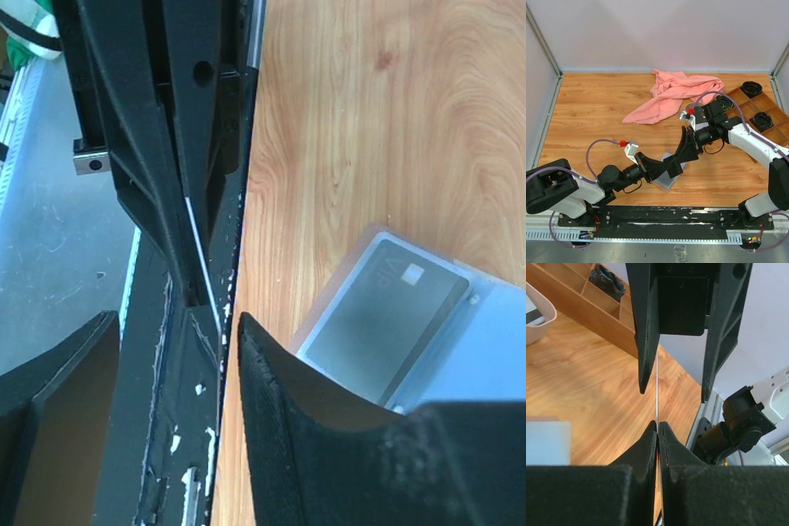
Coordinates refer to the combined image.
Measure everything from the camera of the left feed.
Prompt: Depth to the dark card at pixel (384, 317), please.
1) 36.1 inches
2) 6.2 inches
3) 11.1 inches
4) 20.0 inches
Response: 3

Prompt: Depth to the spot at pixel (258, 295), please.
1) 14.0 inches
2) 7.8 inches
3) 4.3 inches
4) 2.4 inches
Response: 1

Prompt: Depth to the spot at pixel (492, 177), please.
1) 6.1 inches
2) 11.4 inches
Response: 2

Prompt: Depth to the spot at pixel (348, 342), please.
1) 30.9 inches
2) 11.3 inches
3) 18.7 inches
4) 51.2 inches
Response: 2

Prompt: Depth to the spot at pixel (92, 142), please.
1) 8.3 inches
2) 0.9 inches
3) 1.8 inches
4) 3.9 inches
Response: 1

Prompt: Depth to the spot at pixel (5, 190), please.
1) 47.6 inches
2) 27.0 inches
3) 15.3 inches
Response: 2

